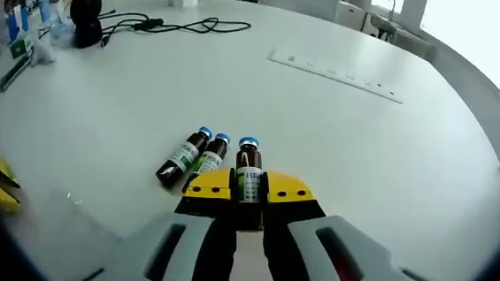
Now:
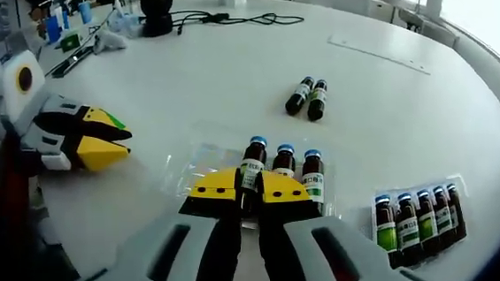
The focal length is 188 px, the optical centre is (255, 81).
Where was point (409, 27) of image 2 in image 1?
[380, 35]
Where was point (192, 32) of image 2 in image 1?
[120, 42]
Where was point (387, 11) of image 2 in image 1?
[358, 16]
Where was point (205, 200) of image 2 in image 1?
on the gripper
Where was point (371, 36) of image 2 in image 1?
[329, 49]
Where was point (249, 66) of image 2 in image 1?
[146, 98]
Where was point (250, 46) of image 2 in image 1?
[163, 65]
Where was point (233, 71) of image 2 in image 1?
[126, 104]
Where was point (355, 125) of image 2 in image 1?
hidden
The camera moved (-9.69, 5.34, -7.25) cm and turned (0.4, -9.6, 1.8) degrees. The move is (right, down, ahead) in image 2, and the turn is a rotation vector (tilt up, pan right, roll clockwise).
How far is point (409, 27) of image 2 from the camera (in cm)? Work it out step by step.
Same point in image 1: (380, 35)
Lens distortion: too large to triangulate
Depth ≈ 169.0 cm
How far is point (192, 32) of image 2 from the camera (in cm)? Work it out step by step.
Same point in image 1: (120, 42)
Lens distortion: too large to triangulate
Depth ≈ 47.7 cm
